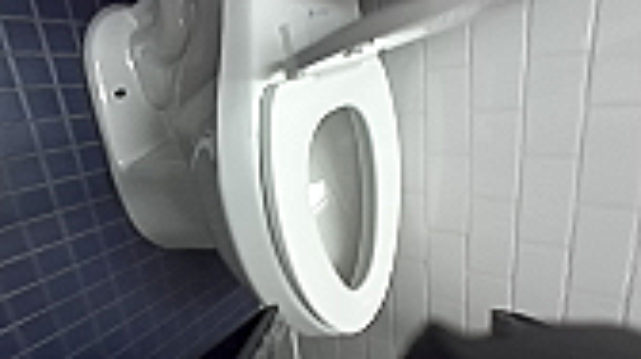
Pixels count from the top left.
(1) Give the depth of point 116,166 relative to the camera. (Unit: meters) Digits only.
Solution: 0.649
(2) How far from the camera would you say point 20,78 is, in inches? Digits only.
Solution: 21.4
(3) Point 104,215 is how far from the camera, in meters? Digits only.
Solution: 0.653
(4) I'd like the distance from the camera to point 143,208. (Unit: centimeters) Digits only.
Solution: 68.4
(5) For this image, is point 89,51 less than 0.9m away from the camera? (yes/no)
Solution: Yes
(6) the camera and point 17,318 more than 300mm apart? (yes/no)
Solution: Yes
